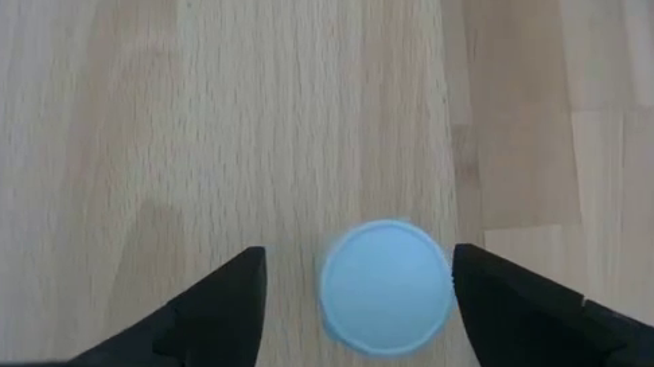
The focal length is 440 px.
viewer distance to the round whitish cap at pixel (386, 287): 0.082 metres
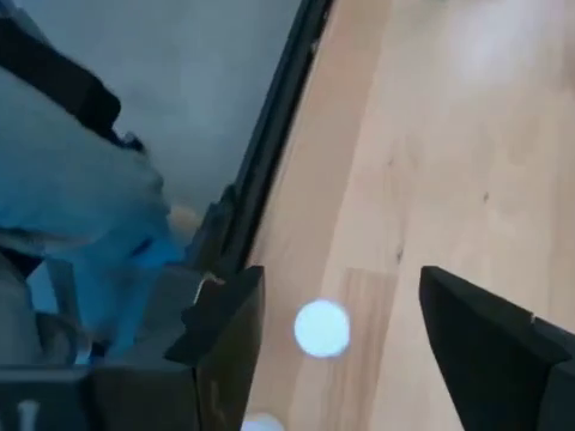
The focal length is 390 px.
viewer distance to the white-capped bottle at pixel (321, 328): 0.185 metres
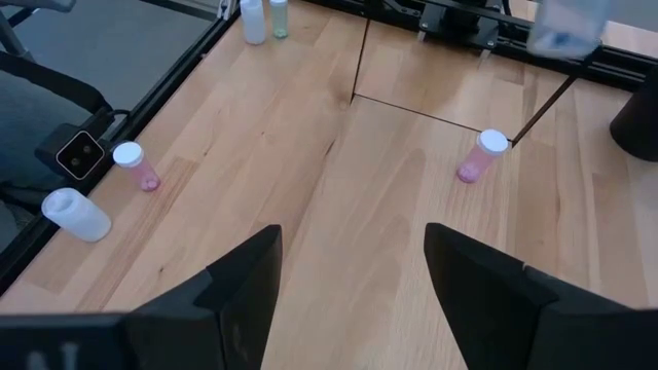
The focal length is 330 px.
viewer distance to the pink bottle at pixel (480, 155): 0.321 metres
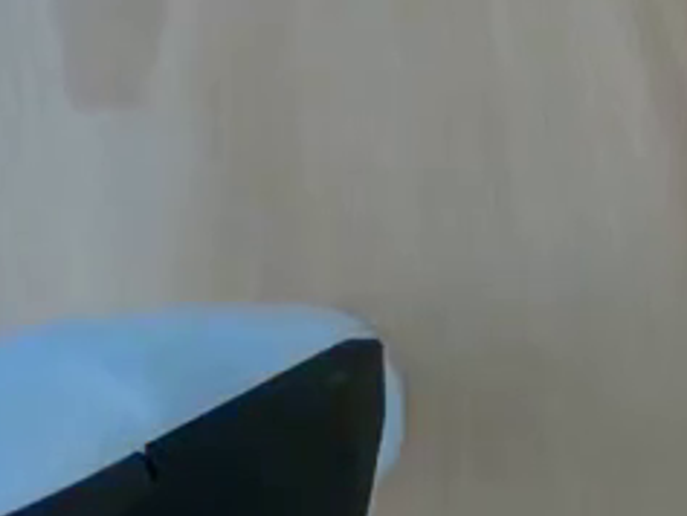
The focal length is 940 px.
viewer distance to the spot at pixel (471, 126): 0.145 metres
